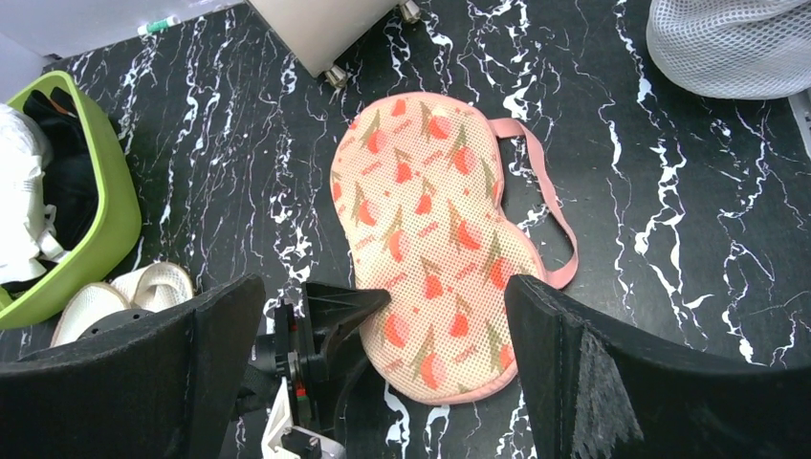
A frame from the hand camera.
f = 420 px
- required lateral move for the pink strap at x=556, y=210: right
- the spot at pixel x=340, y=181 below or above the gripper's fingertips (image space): above
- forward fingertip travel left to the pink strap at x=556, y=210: 18.9 cm
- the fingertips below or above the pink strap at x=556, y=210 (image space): below
